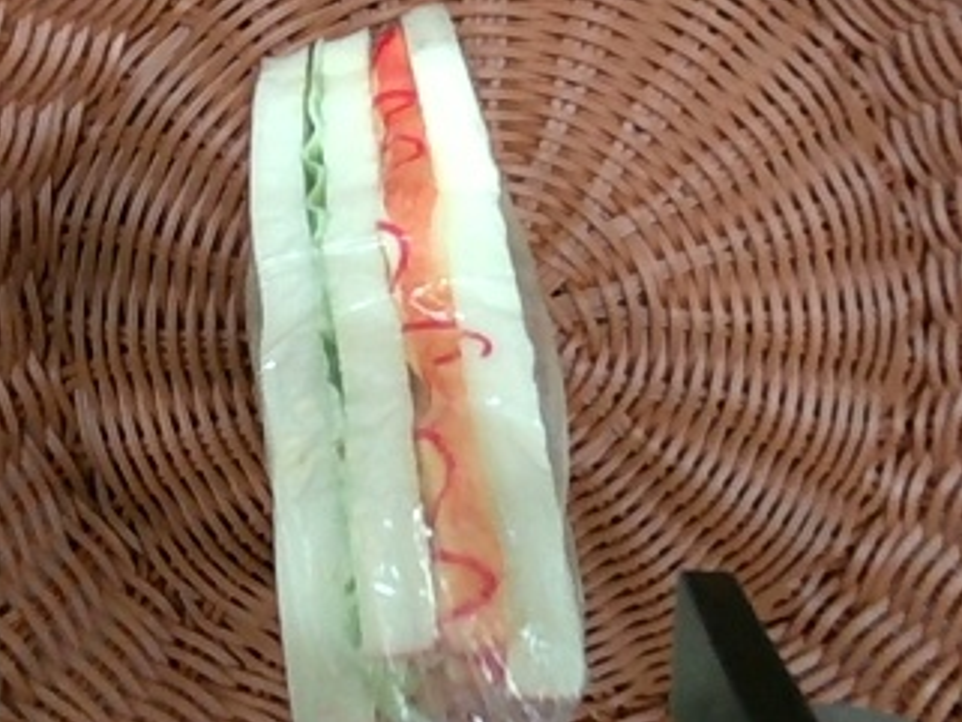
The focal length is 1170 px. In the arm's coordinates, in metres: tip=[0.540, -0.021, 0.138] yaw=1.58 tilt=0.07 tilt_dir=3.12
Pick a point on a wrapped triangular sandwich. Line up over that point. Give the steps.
Wrapped triangular sandwich: at (406, 414)
Going straight down, the gripper lands at: (351, 521)
Error right in the image ≈ 0.009 m
Error up in the image ≈ 0.015 m
Image right, in the arm's axes = (cos(yaw), sin(yaw)) = (cos(1.58), sin(1.58)) = (-0.009, 1.000)
Image up, in the arm's axes = (-sin(yaw), cos(yaw)) = (-1.000, -0.009)
Move = error right × image right + error up × image up = 0.009 × (-0.009, 1.000) + 0.015 × (-1.000, -0.009) = (-0.015, 0.009) m
Target = tip + move = (0.540, -0.021) + (-0.015, 0.009) = (0.525, -0.012) m
Length of the move = √((-0.015)² + 0.009²) = 0.017 m
Already lined up (within 0.02 m)? 0.017 < 0.02, so yes
